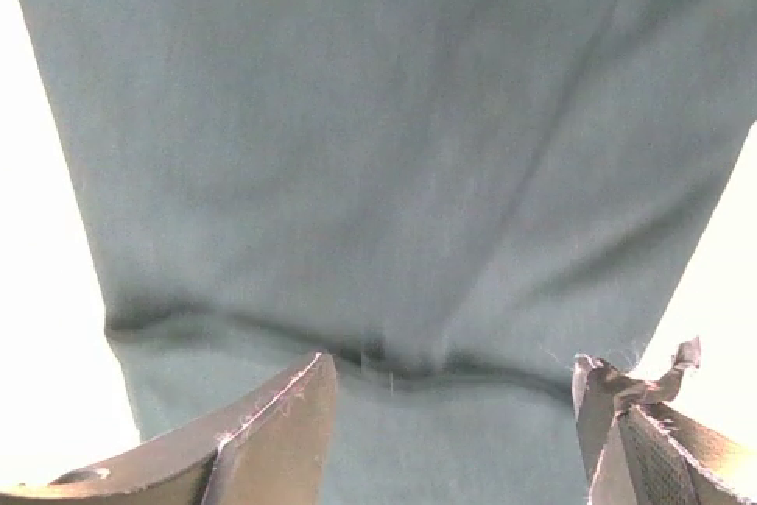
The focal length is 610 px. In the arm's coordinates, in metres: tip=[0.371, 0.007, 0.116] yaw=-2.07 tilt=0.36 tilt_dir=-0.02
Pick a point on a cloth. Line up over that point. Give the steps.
Cloth: at (407, 145)
Where the gripper would land: (503, 197)
Gap right in the image: about -0.038 m
Gap up in the image: about 0.018 m
Image right, in the arm's axes = (cos(yaw), sin(yaw)) = (cos(-2.07), sin(-2.07)) = (-0.479, -0.878)
Image up, in the arm's axes = (-sin(yaw), cos(yaw)) = (0.878, -0.479)
Move = gap right * image right + gap up * image up = -0.038 * (-0.479, -0.878) + 0.018 * (0.878, -0.479) = (0.034, 0.025) m
New position = tip + move = (0.371, 0.007) + (0.034, 0.025) = (0.405, 0.032) m
Distance to move = sqrt(0.034^2 + 0.025^2) = 0.042 m
Lined up before the move (within 0.02 m)? 0.042 >= 0.02, so no
